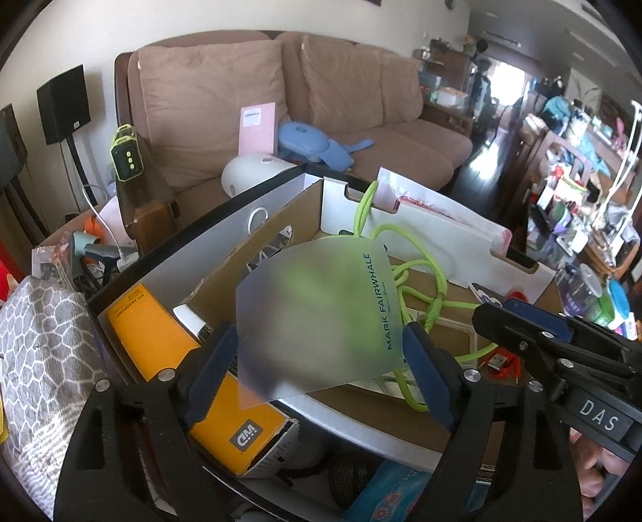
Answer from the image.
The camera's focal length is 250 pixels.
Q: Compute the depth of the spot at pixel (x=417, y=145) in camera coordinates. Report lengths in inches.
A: Somewhere near 41.3 in.
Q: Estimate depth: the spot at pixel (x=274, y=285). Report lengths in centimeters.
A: The camera is 12.5 cm from the spot at pixel (x=274, y=285).
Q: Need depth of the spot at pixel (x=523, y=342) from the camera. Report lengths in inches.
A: That's 3.2 in.
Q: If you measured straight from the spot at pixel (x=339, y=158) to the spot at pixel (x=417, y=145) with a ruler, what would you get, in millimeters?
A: 595 mm or so.
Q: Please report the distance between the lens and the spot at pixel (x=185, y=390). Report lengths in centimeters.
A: 6.3 cm from the camera.
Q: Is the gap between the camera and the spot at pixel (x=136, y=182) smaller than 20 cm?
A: Nope.
